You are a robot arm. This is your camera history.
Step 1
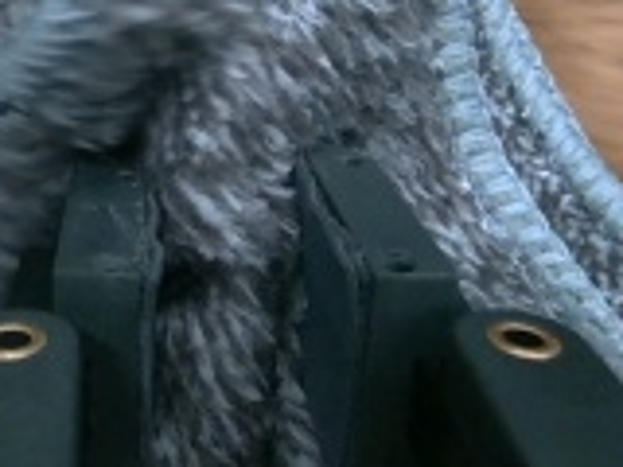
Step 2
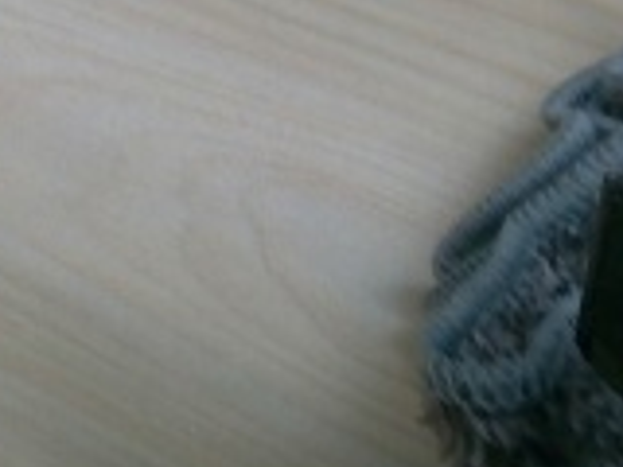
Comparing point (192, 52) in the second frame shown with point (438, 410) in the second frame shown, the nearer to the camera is point (438, 410) in the second frame shown.
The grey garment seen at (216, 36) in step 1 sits 0.094 metres from the camera.
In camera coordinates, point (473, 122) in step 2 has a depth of 0.179 metres.
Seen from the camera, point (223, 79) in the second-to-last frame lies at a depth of 0.094 metres.
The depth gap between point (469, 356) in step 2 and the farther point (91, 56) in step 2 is 0.037 metres.
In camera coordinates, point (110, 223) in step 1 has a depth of 0.082 metres.
